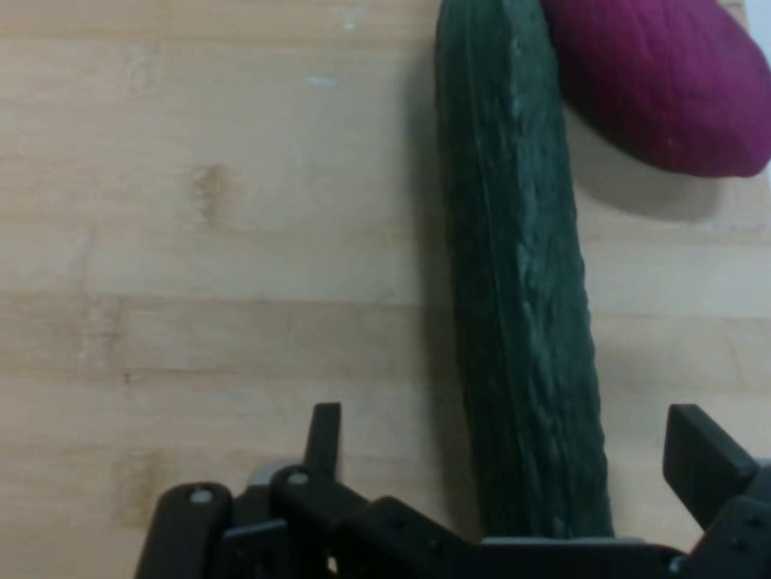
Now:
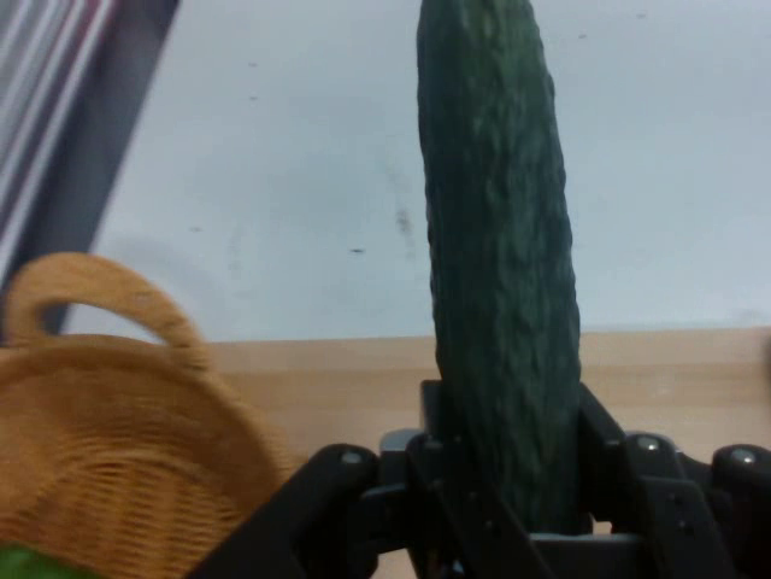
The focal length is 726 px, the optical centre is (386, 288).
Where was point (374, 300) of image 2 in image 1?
out of view
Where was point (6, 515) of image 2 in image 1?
out of view
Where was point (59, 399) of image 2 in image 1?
out of view
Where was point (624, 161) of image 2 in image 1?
out of view
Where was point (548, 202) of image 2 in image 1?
moved
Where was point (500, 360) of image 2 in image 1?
moved
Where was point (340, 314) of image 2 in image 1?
out of view
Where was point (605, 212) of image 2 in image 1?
out of view
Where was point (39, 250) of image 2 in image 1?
out of view
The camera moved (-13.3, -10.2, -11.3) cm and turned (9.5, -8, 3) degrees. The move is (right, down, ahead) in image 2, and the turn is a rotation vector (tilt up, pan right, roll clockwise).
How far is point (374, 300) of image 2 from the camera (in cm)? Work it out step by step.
Match in image 1: out of view, so can't triangulate
Depth ~ 43.1 cm
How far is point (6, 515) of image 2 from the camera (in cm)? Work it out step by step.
Match in image 1: out of view, so can't triangulate
Depth ~ 37.8 cm
